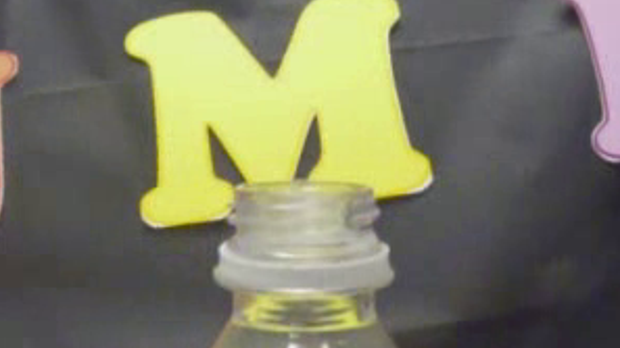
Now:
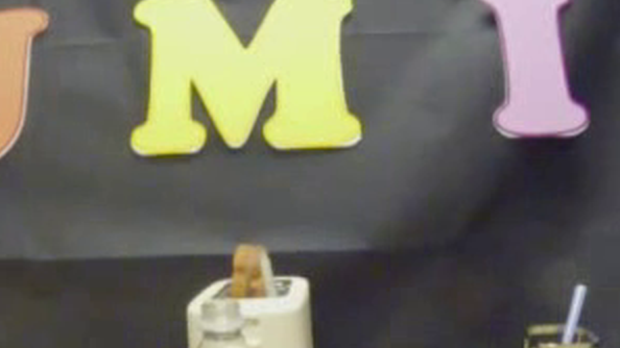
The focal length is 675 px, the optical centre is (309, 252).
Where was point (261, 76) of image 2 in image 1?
[297, 110]
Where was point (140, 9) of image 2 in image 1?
[133, 39]
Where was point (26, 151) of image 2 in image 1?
[11, 232]
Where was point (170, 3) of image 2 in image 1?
[169, 28]
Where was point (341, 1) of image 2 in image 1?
[385, 6]
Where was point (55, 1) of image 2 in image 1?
[26, 39]
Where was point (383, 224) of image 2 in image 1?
[469, 287]
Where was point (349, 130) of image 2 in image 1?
[417, 171]
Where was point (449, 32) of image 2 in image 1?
[522, 36]
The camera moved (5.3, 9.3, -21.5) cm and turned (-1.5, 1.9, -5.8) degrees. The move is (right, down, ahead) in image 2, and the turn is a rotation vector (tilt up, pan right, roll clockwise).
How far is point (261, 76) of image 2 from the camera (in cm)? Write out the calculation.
Match in image 1: (297, 110)
Lens distortion: too large to triangulate
Estimated depth ≈ 99.3 cm
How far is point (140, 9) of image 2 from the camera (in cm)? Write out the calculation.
Match in image 1: (133, 39)
Lens distortion: too large to triangulate
Estimated depth ≈ 98.6 cm
